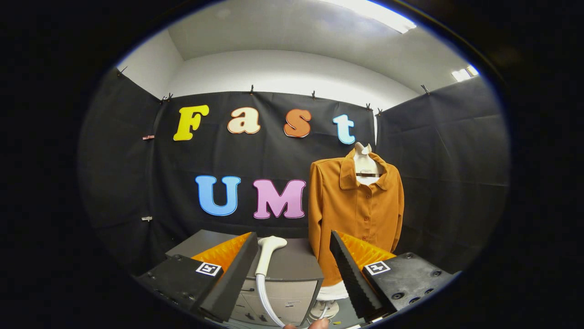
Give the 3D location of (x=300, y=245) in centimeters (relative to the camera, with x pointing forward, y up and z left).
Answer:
(55.8, -36.3, -2.6)

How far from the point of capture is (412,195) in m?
0.776

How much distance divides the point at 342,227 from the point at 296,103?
3.401ft

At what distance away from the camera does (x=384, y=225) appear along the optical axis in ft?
1.627

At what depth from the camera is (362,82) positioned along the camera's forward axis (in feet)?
4.146

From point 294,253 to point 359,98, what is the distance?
155.8cm

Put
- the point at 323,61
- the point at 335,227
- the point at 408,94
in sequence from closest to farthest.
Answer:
the point at 335,227 < the point at 323,61 < the point at 408,94

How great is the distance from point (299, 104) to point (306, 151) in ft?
1.451

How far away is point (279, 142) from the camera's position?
1.027 meters

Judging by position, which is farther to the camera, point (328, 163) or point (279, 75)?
point (279, 75)

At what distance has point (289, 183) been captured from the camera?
1.021 meters

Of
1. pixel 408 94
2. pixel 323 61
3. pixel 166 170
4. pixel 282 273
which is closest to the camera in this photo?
pixel 282 273

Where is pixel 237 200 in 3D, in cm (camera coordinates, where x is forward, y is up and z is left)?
(93.7, -23.3, 38.5)

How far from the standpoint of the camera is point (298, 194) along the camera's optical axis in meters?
1.025

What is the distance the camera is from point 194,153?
0.872 meters

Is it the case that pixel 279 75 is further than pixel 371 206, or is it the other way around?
pixel 279 75

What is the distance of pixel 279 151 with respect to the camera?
1019 millimetres

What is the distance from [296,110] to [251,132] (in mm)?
396

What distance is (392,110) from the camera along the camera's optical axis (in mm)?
1047

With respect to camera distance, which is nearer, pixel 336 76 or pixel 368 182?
pixel 368 182

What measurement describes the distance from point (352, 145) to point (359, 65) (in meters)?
1.327

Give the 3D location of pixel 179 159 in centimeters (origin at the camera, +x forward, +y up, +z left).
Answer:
(84.0, 9.0, 82.8)

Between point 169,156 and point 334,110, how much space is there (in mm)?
1386
